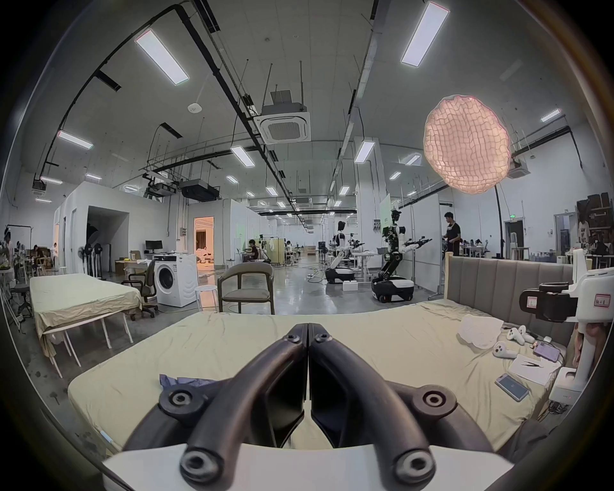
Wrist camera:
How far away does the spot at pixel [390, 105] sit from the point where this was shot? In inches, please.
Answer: Roughly 157.9 in.
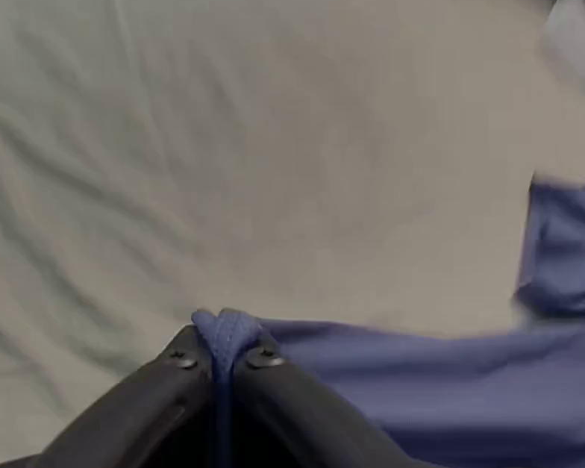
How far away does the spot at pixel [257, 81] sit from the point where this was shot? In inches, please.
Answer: Roughly 16.9 in.
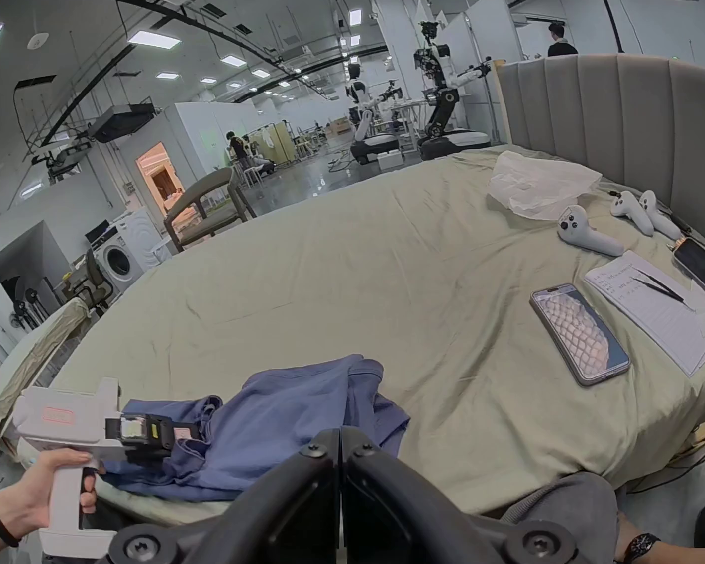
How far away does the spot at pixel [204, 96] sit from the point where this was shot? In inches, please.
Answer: Roughly 247.5 in.
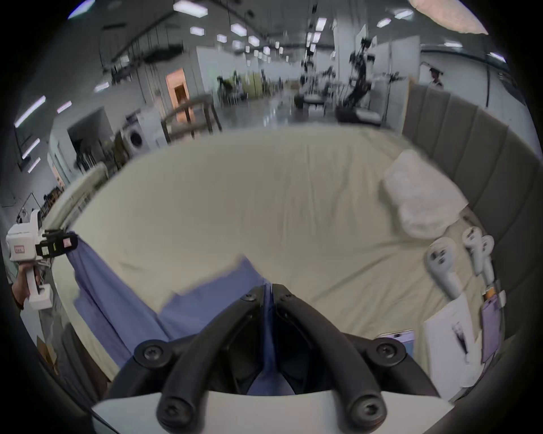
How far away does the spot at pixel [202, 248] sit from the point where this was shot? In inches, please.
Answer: Roughly 12.0 in.
